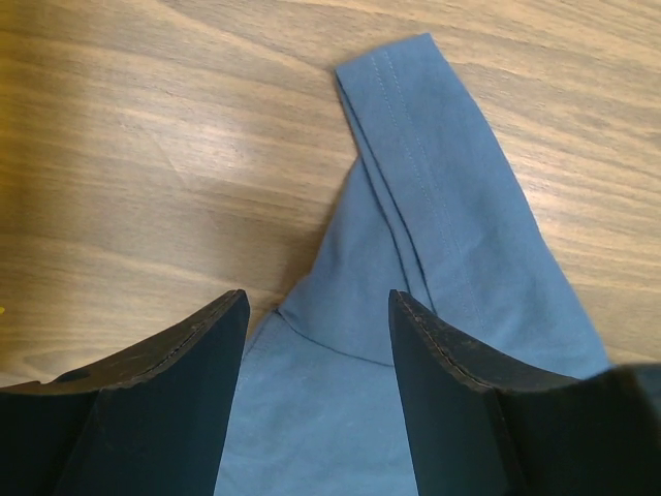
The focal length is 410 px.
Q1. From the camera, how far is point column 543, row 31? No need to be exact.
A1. 18 cm

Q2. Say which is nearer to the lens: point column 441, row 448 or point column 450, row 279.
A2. Point column 441, row 448

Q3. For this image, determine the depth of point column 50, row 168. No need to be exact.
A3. 17 cm

